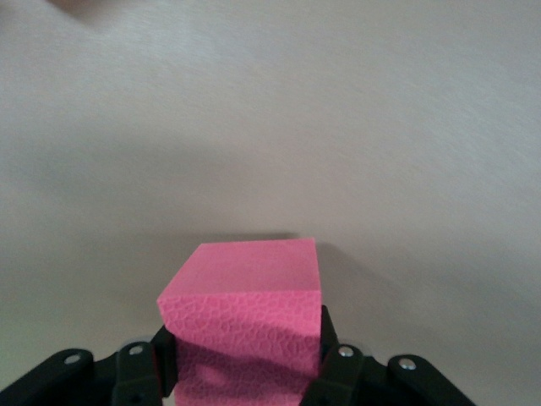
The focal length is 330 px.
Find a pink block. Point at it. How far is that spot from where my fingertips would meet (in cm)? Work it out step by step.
Where the fingertips would meet: pixel (252, 330), depth ~ 16.4 cm
Pink block: pixel (241, 304), depth ~ 11.8 cm
Ahead = object depth - fingertip depth = 11.8 - 16.4 = -4.6 cm
Right of the fingertips ~ -0.1 cm
Down from the fingertips ~ -2.7 cm
Distance = sqrt(ahead**2 + right**2 + down**2) = sqrt((-4.6)**2 + (-0.1)**2 + (-2.7)**2) = 5.3 cm
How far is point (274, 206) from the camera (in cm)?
18.7
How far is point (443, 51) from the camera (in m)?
0.163
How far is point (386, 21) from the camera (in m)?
0.163
